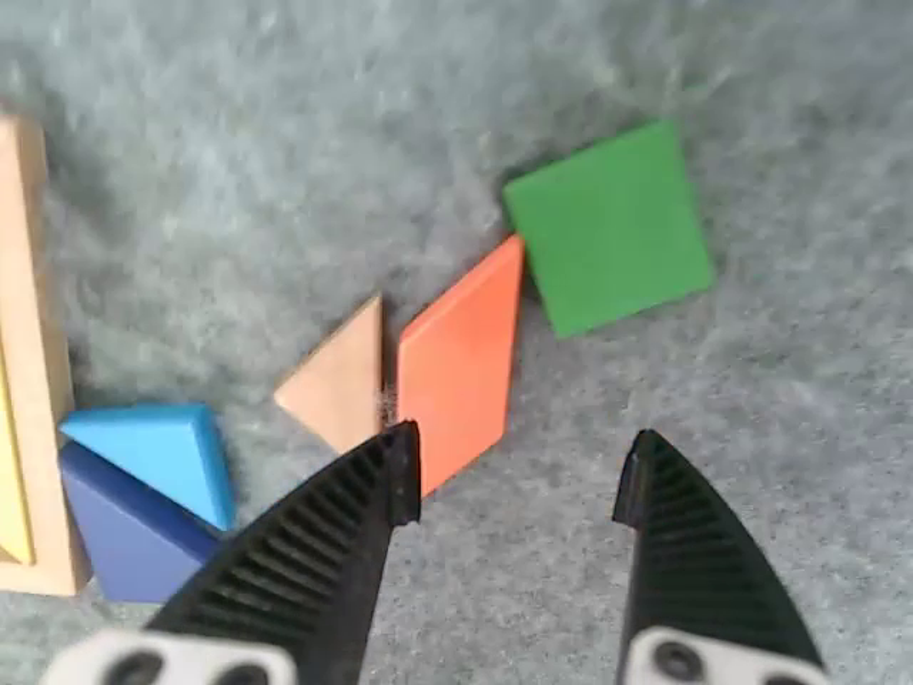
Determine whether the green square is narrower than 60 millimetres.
yes
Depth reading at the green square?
136 millimetres
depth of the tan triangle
153 millimetres
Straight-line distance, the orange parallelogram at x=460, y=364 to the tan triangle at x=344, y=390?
28 millimetres
